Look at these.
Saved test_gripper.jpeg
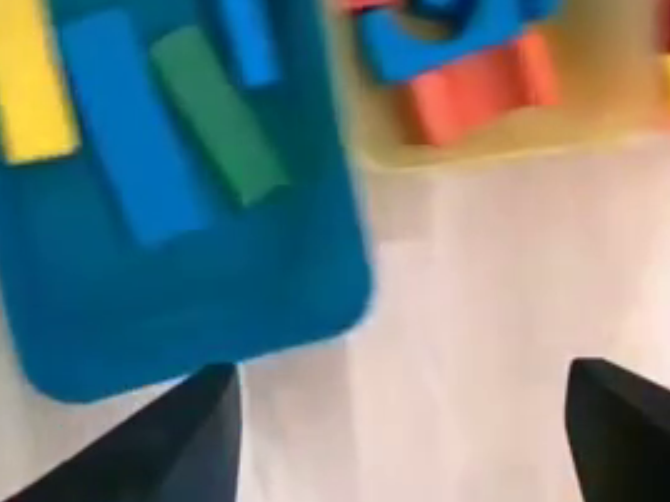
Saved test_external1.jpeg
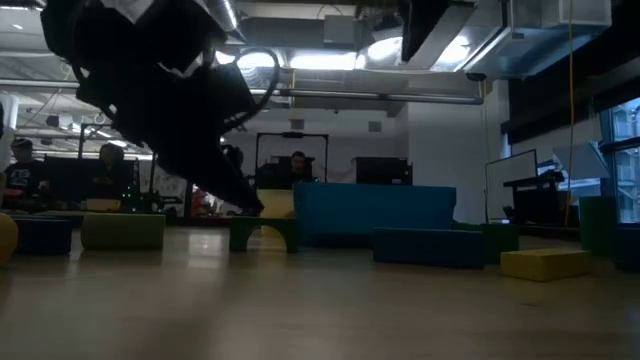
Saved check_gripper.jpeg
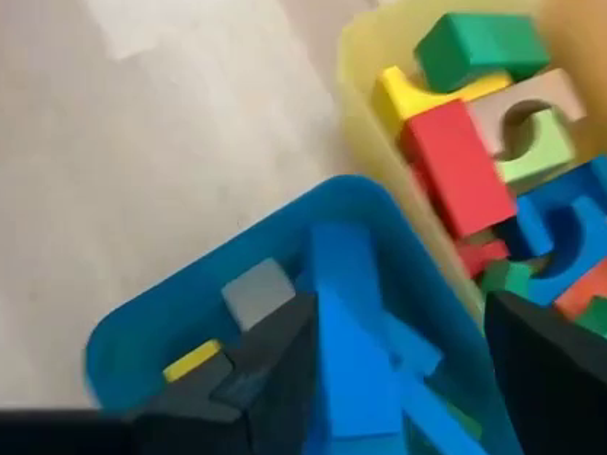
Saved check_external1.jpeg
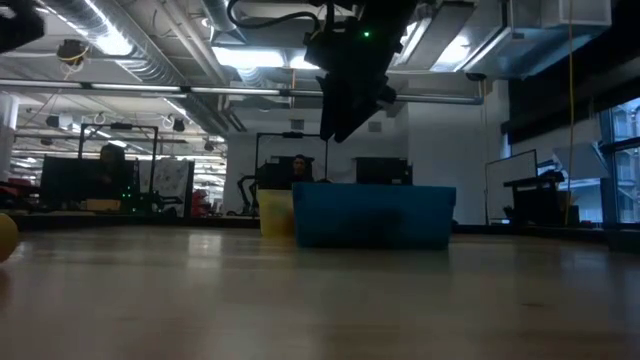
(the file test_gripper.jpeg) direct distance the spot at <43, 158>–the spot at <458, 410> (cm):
21.7
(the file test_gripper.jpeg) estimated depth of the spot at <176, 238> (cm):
33.9
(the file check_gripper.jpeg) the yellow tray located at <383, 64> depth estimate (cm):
22.7
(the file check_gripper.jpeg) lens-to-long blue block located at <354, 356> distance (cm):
18.4
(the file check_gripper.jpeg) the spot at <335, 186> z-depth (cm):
18.4
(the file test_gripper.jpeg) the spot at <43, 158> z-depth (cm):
31.3
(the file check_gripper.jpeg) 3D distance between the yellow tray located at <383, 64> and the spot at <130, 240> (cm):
15.0
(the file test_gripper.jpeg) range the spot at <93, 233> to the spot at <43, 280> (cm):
2.7
